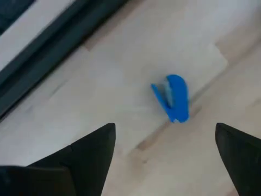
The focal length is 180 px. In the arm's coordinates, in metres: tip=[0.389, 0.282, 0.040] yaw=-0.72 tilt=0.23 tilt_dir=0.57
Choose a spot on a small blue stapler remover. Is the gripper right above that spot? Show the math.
Small blue stapler remover: pixel (171, 98)
Where the gripper would land: (158, 114)
Error right in the image ≈ 0.008 m
Error up in the image ≈ 0.016 m
Image right, in the arm's axes = (cos(yaw), sin(yaw)) = (cos(-0.72), sin(-0.72)) = (0.752, -0.659)
Image up, in the arm's axes = (-sin(yaw), cos(yaw)) = (0.659, 0.752)
Move = error right × image right + error up × image up = 0.008 × (0.752, -0.659) + 0.016 × (0.659, 0.752) = (0.017, 0.007) m
Target = tip + move = (0.389, 0.282) + (0.017, 0.007) = (0.406, 0.289) m
Distance to move = √(0.017² + 0.007²) = 0.018 m
Lined up (within 0.02 m)? 0.018 < 0.02, so yes
